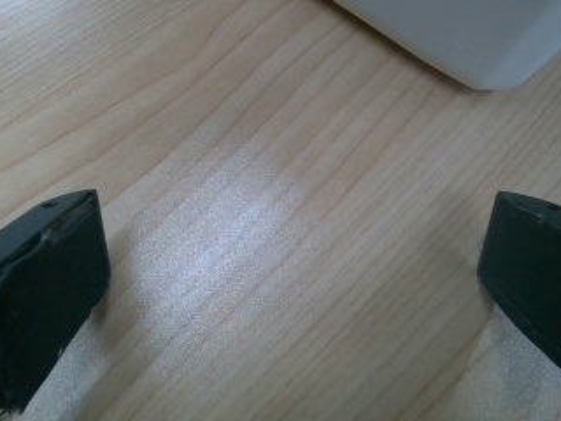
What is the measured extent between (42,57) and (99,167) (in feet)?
0.157

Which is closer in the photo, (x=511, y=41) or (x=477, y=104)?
(x=511, y=41)

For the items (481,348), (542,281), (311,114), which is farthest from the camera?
(311,114)

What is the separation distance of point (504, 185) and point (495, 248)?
35 mm

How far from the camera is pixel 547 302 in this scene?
71 mm

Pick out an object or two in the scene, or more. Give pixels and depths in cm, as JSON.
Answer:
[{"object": "box", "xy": [477, 34], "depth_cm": 10.2}]

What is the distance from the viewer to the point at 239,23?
0.130m

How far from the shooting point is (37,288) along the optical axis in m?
0.063

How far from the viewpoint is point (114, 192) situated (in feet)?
0.341

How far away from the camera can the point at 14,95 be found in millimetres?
115

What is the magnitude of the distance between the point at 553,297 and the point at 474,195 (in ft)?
0.144

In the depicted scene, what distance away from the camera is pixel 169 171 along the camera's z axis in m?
0.107

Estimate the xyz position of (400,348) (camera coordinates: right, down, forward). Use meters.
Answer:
(0.029, 0.033, 0.092)

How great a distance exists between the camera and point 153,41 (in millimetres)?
126

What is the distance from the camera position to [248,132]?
0.372 feet

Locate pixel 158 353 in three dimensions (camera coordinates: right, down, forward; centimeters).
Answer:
(-2.9, 3.4, 8.9)

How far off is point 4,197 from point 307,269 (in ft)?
0.278

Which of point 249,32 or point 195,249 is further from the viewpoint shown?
point 249,32
